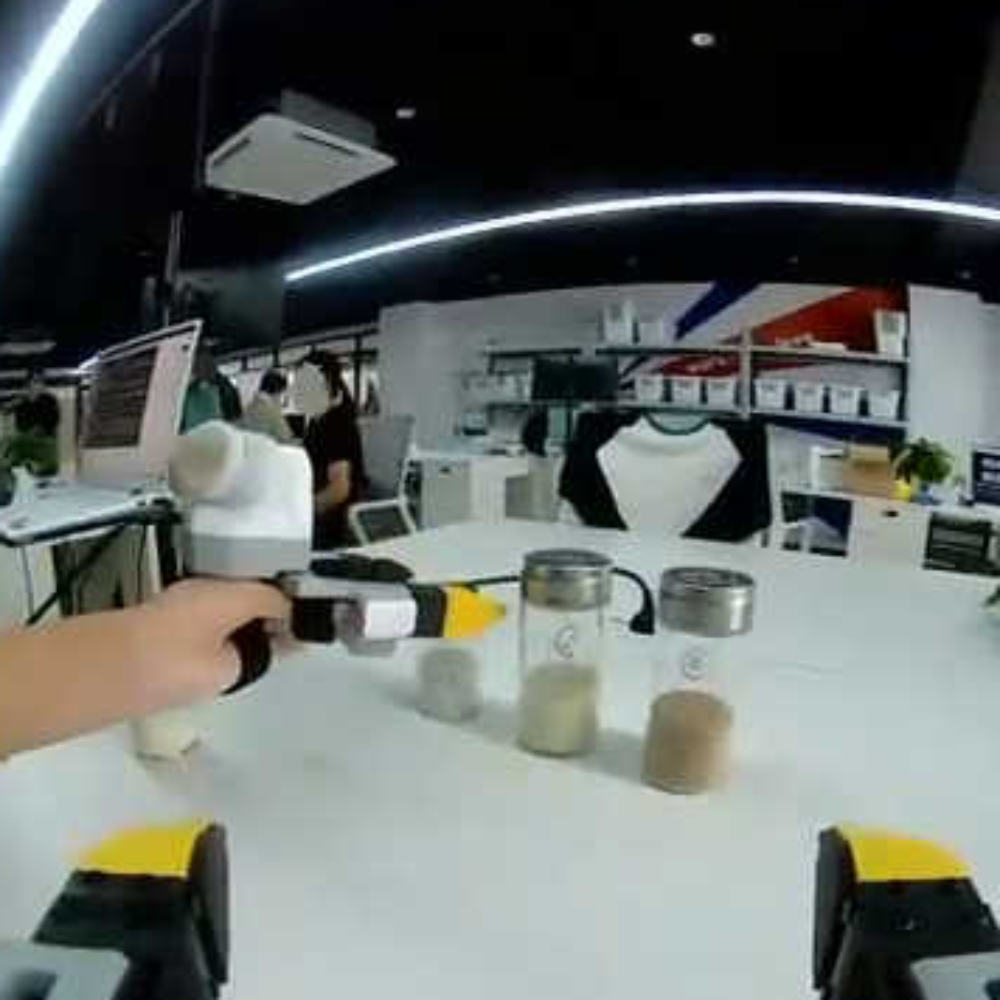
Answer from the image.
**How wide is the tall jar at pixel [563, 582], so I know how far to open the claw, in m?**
Roughly 0.048 m.

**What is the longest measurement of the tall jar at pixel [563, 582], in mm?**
127 mm, roughly.

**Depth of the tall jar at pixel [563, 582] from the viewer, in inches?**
That's 13.1 in.

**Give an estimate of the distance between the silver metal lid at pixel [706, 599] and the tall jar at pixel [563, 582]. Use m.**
Roughly 0.082 m.

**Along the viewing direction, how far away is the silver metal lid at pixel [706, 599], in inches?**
Looks like 11.5 in.

